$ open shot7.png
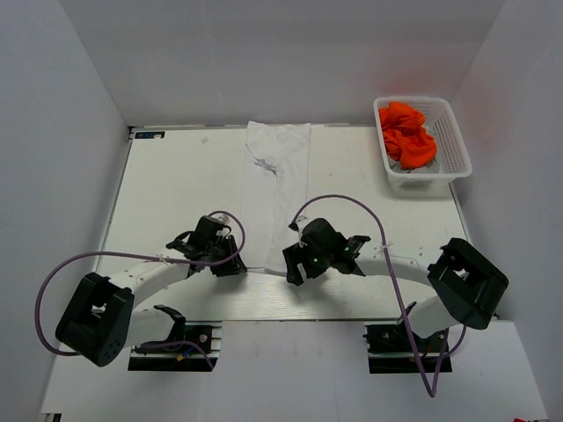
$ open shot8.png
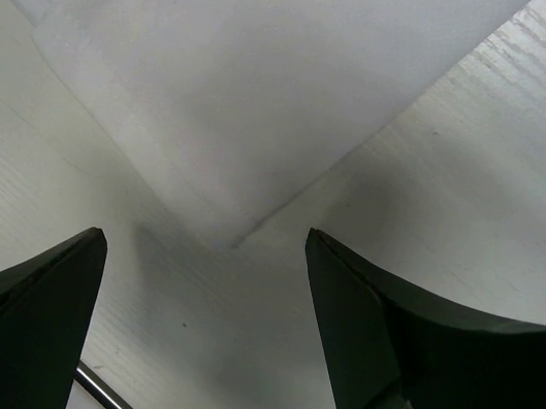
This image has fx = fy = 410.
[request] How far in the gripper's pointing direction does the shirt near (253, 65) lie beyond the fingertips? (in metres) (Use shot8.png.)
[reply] 0.040
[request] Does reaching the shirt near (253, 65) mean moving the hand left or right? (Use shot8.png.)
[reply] right
